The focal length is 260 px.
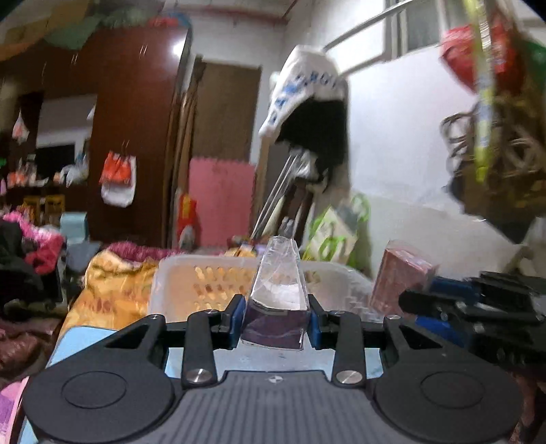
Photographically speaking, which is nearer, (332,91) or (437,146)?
(437,146)

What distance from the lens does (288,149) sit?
2.115 m

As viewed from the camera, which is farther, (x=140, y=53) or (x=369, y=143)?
(x=140, y=53)

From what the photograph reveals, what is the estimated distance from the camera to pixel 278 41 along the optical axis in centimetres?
237.5

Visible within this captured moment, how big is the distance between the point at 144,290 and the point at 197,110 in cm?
224.8

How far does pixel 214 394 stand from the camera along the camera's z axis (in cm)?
5.2

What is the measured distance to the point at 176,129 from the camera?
7.267 ft

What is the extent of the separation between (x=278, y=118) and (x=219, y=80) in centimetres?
187.5

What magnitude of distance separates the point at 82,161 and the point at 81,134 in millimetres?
410

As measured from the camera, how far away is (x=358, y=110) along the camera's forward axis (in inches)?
45.89

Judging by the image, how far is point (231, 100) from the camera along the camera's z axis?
2479 millimetres

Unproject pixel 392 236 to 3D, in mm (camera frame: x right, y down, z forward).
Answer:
(487, -24, 964)

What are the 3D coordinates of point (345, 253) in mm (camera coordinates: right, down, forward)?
(291, 42, 1000)

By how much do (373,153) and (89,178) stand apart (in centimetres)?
232.0

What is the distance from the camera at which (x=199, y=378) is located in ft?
0.189

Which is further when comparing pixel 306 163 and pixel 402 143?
pixel 306 163

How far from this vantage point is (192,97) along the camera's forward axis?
2.294 meters
